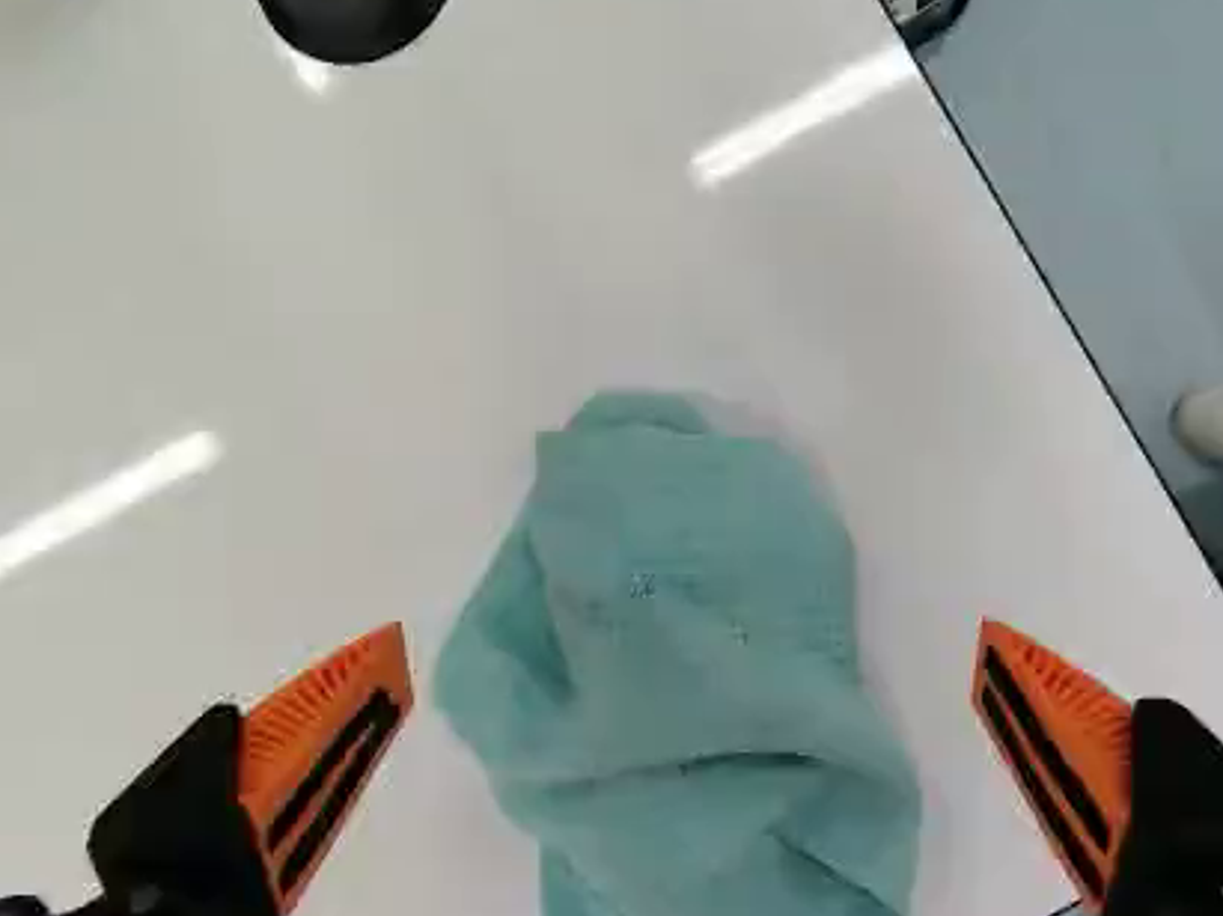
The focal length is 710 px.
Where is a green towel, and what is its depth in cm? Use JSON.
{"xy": [697, 724], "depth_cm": 23.4}
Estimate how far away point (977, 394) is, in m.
0.302
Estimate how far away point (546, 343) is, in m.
0.308
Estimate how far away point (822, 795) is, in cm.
27.4
